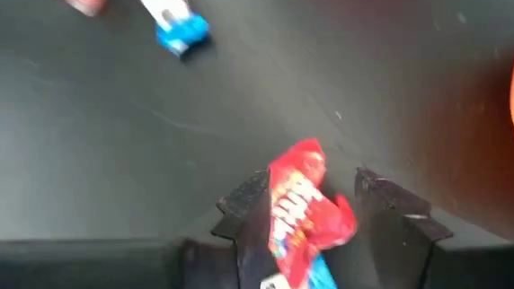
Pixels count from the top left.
Robot self-check: advance 6.1 centimetres in gripper direction; still short of the red candy near (312, 227)? True or false? Answer: False.
Gripper aimed at the red candy near (312, 227), within 2 centimetres? True or false? Answer: False.
